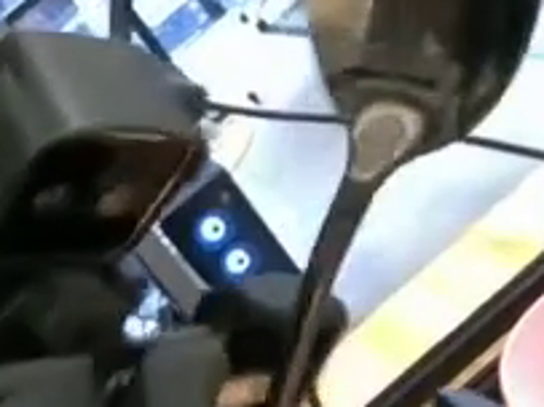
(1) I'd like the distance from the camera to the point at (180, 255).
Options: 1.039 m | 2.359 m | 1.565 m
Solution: 2.359 m
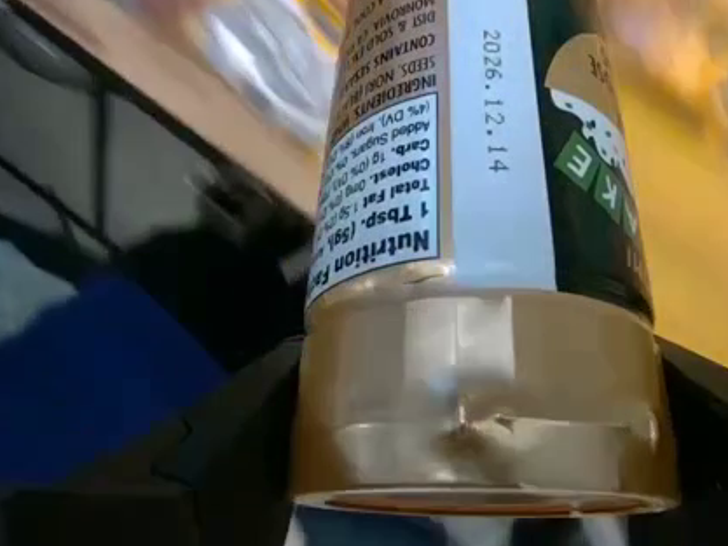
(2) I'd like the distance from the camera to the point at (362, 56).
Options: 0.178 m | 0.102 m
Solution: 0.102 m
